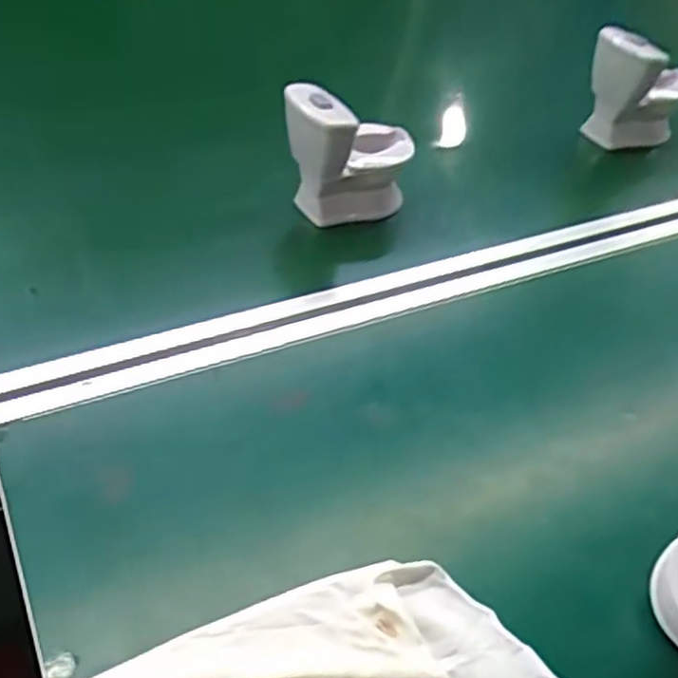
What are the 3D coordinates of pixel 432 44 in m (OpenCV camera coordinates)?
(0.174, -0.548, 1.399)

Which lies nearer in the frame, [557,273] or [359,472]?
[557,273]

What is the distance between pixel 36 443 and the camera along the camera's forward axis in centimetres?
43.1

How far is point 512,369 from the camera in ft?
2.05

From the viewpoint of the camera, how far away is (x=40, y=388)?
41.9 cm

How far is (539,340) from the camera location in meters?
0.61

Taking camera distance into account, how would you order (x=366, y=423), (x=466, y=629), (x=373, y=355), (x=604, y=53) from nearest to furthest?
(x=466, y=629), (x=373, y=355), (x=366, y=423), (x=604, y=53)

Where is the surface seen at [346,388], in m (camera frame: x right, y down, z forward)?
(0.005, 0.038, 0.548)

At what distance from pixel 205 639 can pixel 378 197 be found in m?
0.37

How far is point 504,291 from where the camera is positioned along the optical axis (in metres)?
0.55

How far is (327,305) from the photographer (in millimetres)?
513

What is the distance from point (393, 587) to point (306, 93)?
0.35 m

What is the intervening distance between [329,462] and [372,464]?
0.148 ft

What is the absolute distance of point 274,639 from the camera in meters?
0.33

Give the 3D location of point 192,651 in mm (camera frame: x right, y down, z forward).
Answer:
(-67, 143, 320)

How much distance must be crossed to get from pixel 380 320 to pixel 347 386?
6.9cm

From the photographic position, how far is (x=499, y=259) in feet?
1.82

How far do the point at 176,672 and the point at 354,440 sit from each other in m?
0.31

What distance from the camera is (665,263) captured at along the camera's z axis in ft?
1.96

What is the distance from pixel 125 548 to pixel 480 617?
294 mm

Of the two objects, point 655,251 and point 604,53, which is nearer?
point 655,251

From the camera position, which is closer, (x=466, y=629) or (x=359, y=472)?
(x=466, y=629)

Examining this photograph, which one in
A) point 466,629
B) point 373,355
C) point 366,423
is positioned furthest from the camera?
point 366,423
